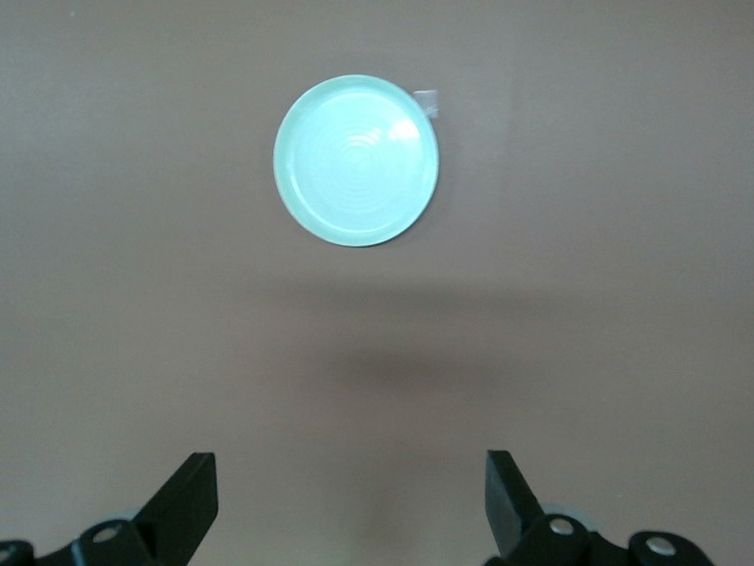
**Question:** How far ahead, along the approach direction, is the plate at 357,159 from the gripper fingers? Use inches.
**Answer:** 14.7 in or so.

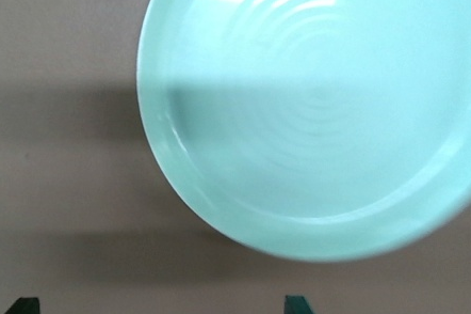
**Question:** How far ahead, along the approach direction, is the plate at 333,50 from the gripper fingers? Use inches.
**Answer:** 1.8 in or so.

